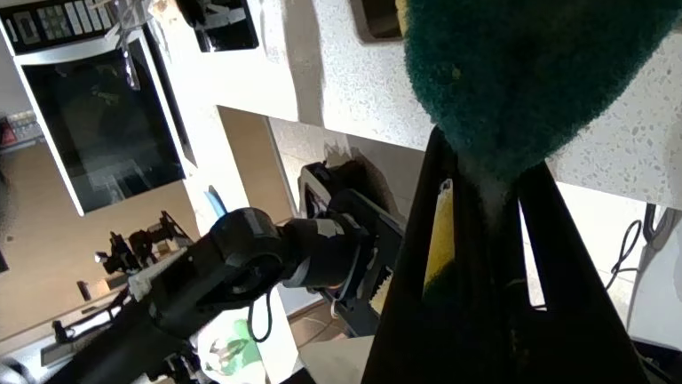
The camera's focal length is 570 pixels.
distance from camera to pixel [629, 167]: 12.3 inches
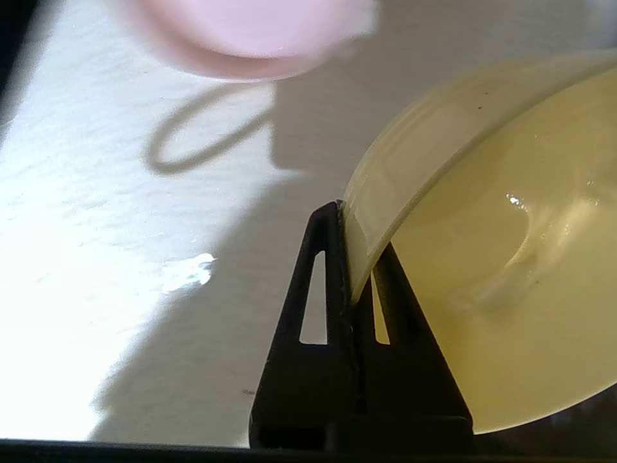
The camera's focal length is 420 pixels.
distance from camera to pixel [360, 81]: 10.3 inches
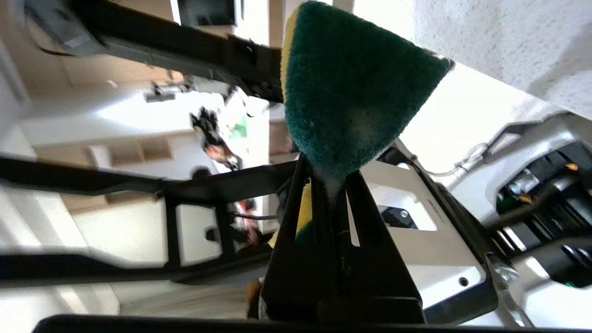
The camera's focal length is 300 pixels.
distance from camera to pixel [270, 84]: 20.1 inches
